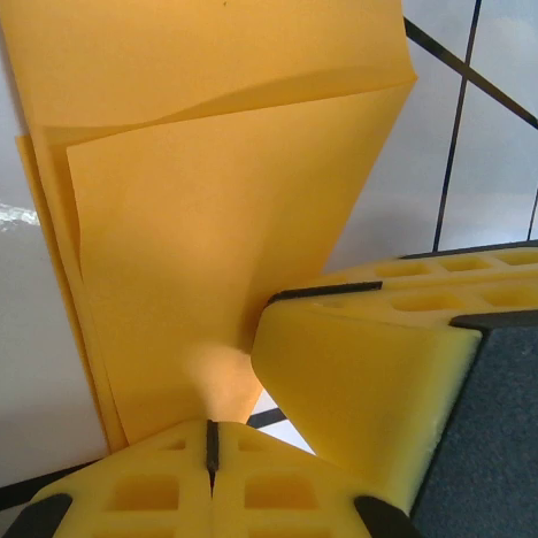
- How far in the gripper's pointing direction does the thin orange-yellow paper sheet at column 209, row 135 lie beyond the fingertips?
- Roughly 1.4 cm ahead of the tips.
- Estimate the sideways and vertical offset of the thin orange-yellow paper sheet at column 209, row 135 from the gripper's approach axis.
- Shift 0.1 cm to the left and 5.9 cm up.
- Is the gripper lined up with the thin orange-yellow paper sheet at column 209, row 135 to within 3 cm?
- no
